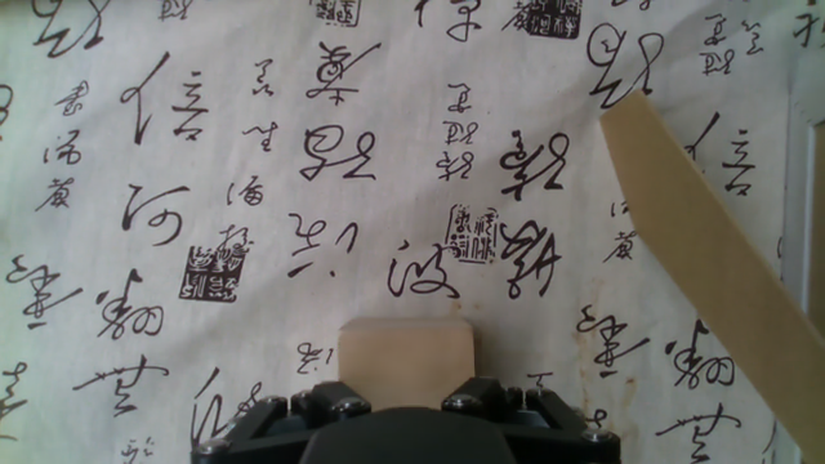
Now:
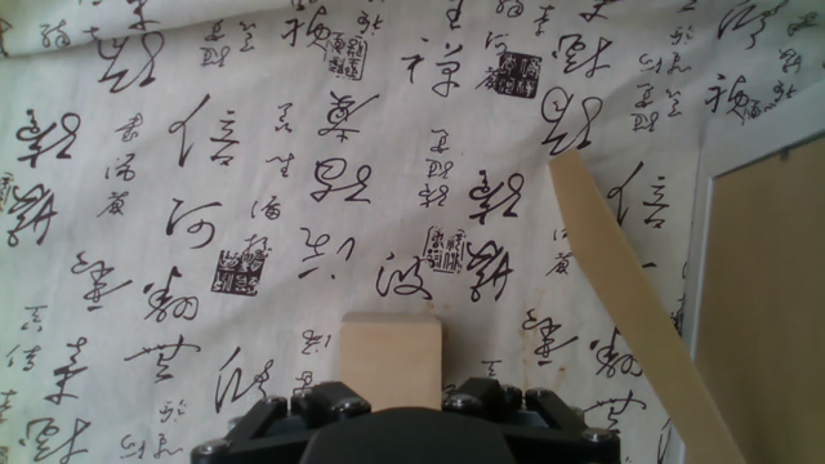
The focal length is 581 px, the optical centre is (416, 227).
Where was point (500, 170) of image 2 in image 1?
[539, 130]
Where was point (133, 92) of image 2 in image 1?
[76, 55]
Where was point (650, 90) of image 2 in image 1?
[722, 23]
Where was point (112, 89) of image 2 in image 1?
[51, 53]
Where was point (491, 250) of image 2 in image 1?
[532, 233]
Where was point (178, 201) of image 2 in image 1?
[136, 187]
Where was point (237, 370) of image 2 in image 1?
[217, 397]
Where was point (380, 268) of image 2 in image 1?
[392, 261]
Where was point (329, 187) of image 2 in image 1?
[323, 162]
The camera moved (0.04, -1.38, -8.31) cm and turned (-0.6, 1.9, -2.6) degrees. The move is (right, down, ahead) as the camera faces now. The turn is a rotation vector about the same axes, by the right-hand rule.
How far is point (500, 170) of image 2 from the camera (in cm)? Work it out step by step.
Match in image 1: (539, 130)
Lens distortion: small
With the camera's turn undone = (539, 130) rotated by (0.6, -1.9, 2.6) degrees = (524, 130)
Parallax in y = 130 - 170 = -40 px
Pixels from centre = 130 - 227 = -97 px
Depth = (focal length * move down - pixels from centre * move ahead) / parallax = (581 * (-1.38) - (-97) * (-8.31)) / (-40) = (-801.78 - 806.07) / (-40) = -1607.85 / (-40) = 40.2 cm
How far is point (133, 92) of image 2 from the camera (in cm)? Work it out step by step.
Match in image 1: (76, 55)
Lens distortion: small
With the camera's turn undone = (76, 55) rotated by (0.6, -1.9, 2.6) degrees = (57, 29)
Parallax in x = 57 - 133 = -76 px
Pixels from centre = 57 - 416 = -359 px
Depth = (focal length * move right - pixels from centre * move ahead) / parallax = (581 * 0.04 - (-359) * (-8.31)) / (-76) = (23.24 - 2983.29) / (-76) = -2960.05 / (-76) = 38.9 cm
